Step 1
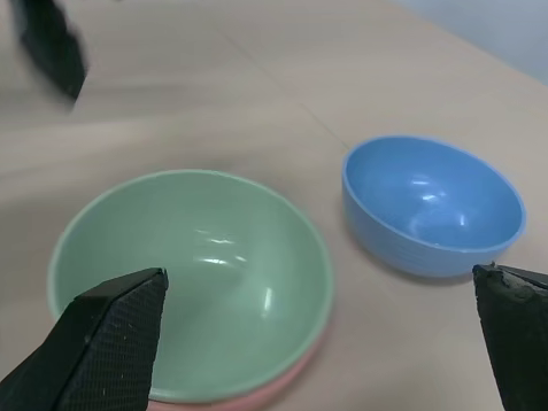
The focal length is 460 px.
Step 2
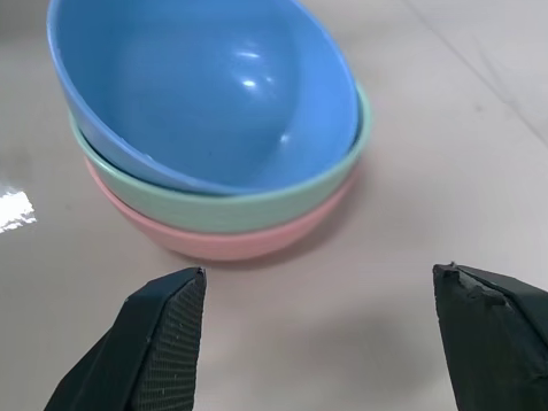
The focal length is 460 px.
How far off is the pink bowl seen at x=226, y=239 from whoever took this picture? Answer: ~18.3 centimetres
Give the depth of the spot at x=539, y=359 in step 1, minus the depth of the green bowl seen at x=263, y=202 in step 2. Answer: -9.6 centimetres
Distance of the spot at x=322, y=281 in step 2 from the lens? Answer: ~23.6 centimetres
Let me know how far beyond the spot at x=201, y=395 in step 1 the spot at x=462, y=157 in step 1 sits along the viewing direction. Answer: ~17.9 centimetres
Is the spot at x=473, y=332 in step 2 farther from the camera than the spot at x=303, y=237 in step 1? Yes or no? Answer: No
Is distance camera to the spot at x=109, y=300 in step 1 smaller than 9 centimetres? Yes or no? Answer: Yes
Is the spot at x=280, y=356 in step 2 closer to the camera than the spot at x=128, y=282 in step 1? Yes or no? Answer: No
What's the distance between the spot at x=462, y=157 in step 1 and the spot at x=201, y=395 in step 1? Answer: ~27.8 centimetres
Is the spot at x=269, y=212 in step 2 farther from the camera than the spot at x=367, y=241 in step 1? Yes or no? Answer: No
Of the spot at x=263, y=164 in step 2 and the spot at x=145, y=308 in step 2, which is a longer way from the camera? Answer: The spot at x=263, y=164 in step 2
